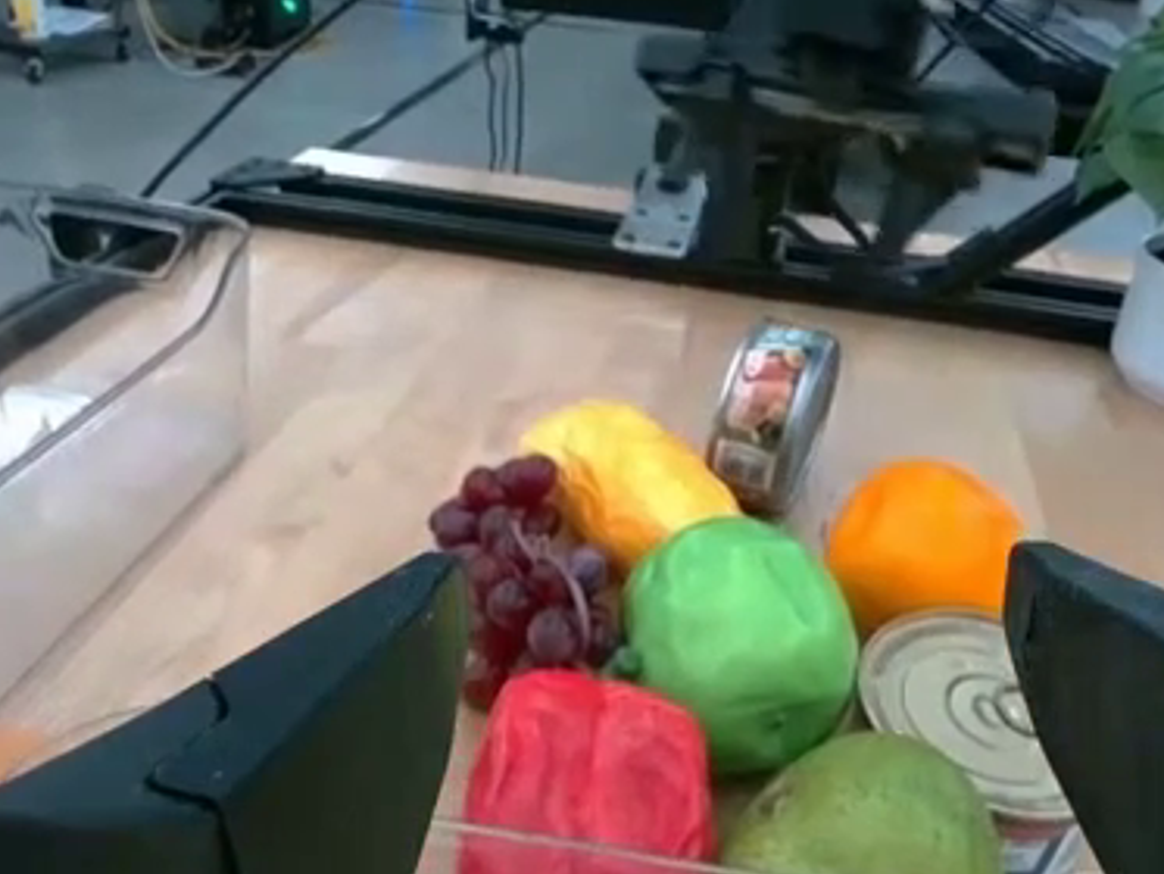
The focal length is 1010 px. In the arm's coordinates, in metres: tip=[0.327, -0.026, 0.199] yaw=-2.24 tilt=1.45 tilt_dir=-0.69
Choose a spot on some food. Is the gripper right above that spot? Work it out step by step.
Food: at (731, 635)
Where the gripper would land: below the image
Error right in the image: about 0.032 m
Error up in the image: about 0.149 m
Image right, in the arm's axes = (cos(yaw), sin(yaw)) = (cos(-2.24), sin(-2.24)) = (-0.620, -0.784)
Image up, in the arm's axes = (-sin(yaw), cos(yaw)) = (0.784, -0.620)
Move = error right * image right + error up * image up = 0.032 * (-0.620, -0.784) + 0.149 * (0.784, -0.620) = (0.097, -0.117) m
Target = tip + move = (0.327, -0.026) + (0.097, -0.117) = (0.424, -0.143) m
Distance to move = sqrt(0.097^2 + (-0.117)^2) = 0.152 m
Lined up (within 0.02 m)? 0.152 >= 0.02, so no
